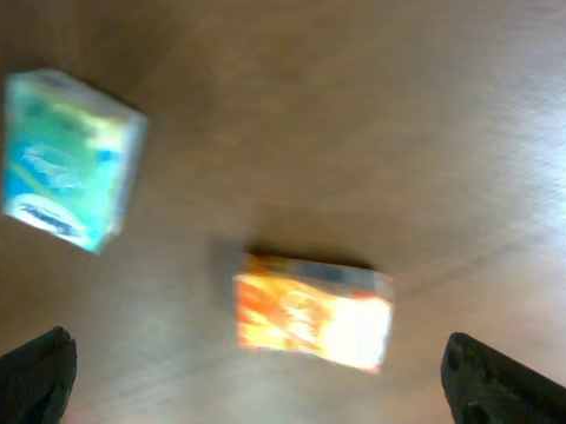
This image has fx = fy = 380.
Could you tell me the side and height adjustment to line the gripper up with the Kleenex pack at pixel (76, 133)?
a: right 8 centimeters / down 3 centimeters b: left 8 centimeters / down 3 centimeters c: right 8 centimeters / up 3 centimeters d: left 8 centimeters / up 3 centimeters
Answer:
d
For this image, determine the depth of the Kleenex pack at pixel (76, 133).
a: 16 centimeters b: 8 centimeters c: 32 centimeters
Answer:
a
